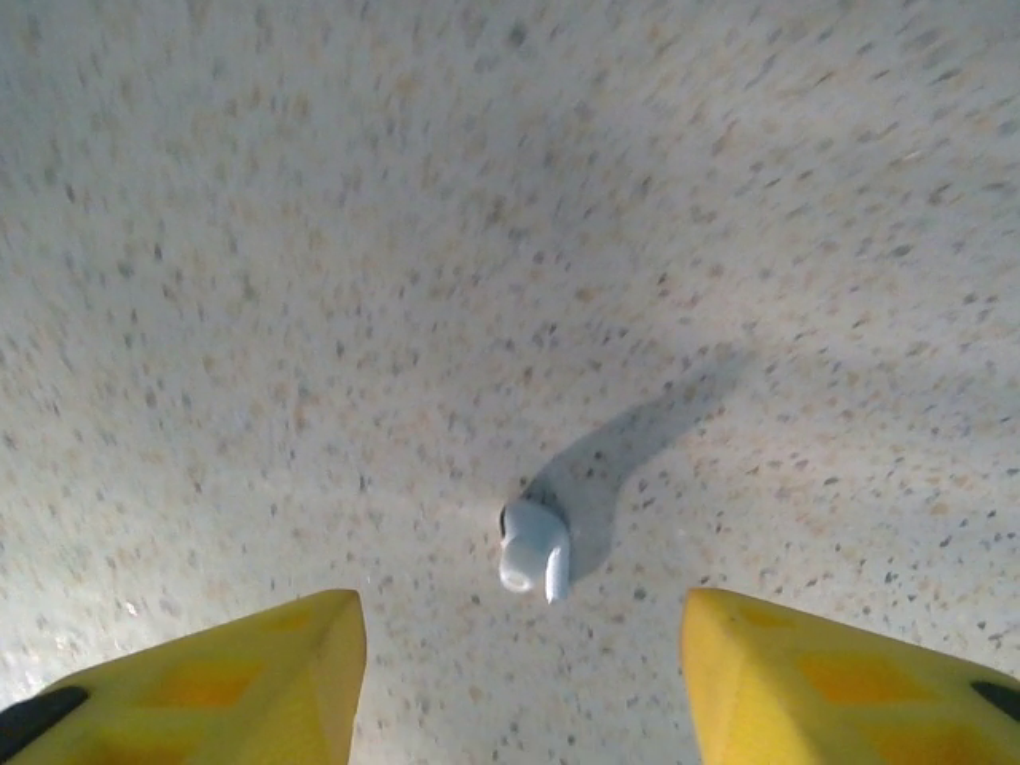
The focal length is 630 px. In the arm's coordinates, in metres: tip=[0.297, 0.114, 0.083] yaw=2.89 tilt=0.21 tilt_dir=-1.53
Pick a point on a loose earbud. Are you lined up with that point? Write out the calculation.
Loose earbud: at (534, 552)
Where the gripper would land: (536, 450)
Offset right in the image ≈ 0.000 m
Offset up in the image ≈ -0.021 m
Image right, in the arm's axes = (cos(yaw), sin(yaw)) = (cos(2.89), sin(2.89)) = (-0.969, 0.249)
Image up, in the arm's axes = (-sin(yaw), cos(yaw)) = (-0.249, -0.969)
Move = offset right × image right + offset up × image up = 0.000 × (-0.969, 0.249) + (-0.021) × (-0.249, -0.969) = (0.005, 0.020) m
Goal = tip + move = (0.297, 0.114) + (0.005, 0.020) = (0.302, 0.134) m
Distance to move = √(0.005² + 0.020²) = 0.021 m
Lined up (within 0.02 m)? 0.021 ≥ 0.02, so no
